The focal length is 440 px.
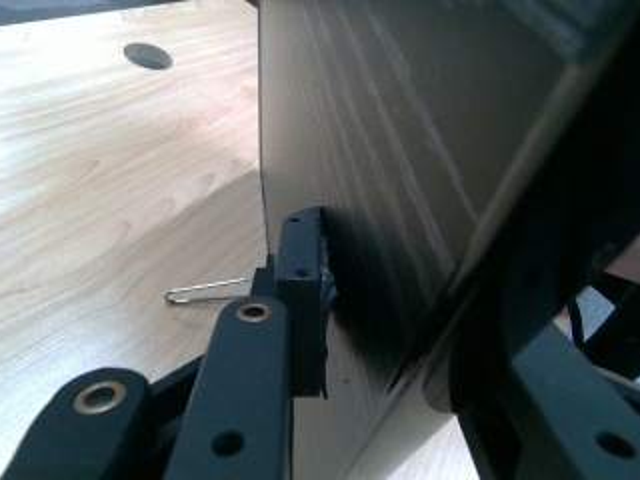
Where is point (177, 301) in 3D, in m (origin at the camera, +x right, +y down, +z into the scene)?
(-0.096, 0.041, 0.288)

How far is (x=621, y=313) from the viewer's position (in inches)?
19.18

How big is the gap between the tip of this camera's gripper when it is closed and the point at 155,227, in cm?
24.6

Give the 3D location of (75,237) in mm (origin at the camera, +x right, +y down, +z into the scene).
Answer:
(-166, -2, 289)

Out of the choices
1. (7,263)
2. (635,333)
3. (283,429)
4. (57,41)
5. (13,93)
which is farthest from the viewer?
(635,333)

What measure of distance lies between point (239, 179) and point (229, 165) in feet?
0.060

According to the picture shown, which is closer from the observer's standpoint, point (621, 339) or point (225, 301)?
point (225, 301)

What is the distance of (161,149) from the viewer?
0.374 metres

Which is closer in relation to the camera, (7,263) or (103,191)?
(7,263)

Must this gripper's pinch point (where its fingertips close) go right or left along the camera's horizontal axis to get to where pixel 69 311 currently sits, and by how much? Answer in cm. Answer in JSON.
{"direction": "left", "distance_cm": 15.9}

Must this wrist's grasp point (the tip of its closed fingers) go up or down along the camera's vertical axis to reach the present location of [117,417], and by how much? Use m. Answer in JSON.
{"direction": "down", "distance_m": 0.021}

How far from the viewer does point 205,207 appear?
0.352 meters

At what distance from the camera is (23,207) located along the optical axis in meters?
0.287

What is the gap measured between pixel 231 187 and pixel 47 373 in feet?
0.661

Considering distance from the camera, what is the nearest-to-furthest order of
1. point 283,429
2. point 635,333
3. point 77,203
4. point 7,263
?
point 283,429 < point 7,263 < point 77,203 < point 635,333

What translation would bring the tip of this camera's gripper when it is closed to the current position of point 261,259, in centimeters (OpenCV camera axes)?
(-5.4, 1.3, 23.0)

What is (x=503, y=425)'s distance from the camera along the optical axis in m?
0.066

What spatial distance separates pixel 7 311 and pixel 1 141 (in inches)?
5.73

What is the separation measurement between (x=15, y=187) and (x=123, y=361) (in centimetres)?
15.1

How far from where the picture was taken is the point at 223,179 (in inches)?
15.03

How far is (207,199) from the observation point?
0.358 m

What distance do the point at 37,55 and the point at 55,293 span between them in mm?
257

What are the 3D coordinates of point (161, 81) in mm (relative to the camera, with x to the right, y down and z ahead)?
(-161, -161, 436)

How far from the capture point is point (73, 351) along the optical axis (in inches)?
9.59

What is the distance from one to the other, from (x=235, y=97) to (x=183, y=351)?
0.990ft

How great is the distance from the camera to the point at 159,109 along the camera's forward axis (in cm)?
40.8
